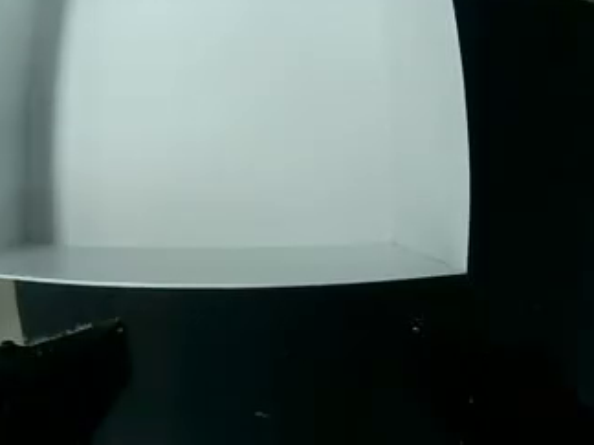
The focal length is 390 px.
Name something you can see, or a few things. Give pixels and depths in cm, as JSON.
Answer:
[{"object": "white box", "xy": [202, 94], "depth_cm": 32.8}]

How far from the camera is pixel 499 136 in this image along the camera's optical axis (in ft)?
1.18

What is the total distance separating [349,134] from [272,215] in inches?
3.97

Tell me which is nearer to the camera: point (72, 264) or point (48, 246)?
point (72, 264)

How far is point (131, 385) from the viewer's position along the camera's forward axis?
0.35m

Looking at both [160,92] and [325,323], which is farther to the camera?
[325,323]

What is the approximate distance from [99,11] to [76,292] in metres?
0.28

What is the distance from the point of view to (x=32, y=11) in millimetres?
291

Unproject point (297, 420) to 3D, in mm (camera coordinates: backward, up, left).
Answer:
(-365, -206, -4)

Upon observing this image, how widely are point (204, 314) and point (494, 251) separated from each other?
297 mm

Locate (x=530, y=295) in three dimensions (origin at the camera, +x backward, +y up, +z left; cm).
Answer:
(-37.9, -8.7, -26.6)

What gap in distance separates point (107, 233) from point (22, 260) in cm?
9.6

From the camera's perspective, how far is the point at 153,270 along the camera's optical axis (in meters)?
0.24

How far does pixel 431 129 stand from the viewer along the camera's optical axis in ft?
0.84

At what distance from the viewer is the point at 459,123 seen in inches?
8.40

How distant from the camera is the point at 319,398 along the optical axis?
1.197 ft

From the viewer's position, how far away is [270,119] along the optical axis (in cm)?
33.6

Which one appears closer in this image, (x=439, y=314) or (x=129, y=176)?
(x=129, y=176)
